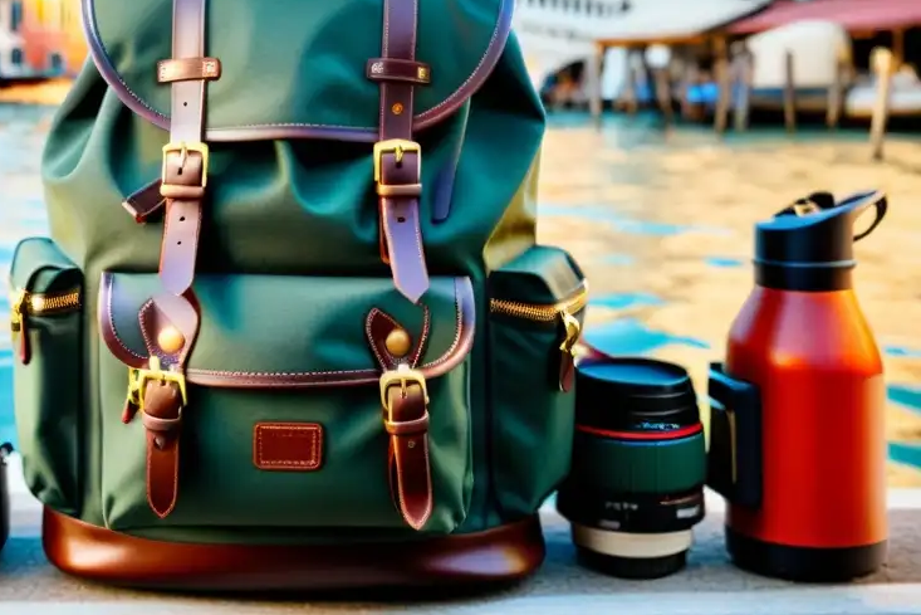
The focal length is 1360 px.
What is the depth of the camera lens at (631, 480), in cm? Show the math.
Edge pixels: (631, 356), (631, 578)
Actual size across the view: about 20.5 cm
Apparent size = 578 - 356 = 222 px
Distance from the camera = focal length * actual size / apparent size = 1360 * 20.5 / 222 = 125.6 cm
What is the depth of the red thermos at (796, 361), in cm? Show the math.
Edge pixels: (798, 199), (796, 580)
Actual size across the view: about 34.6 cm
Apparent size = sqrt((798 - 796)^2 + (580 - 199)^2) = 381 px
Distance from the camera = focal length * actual size / apparent size = 1360 * 34.6 / 381 = 123.5 cm
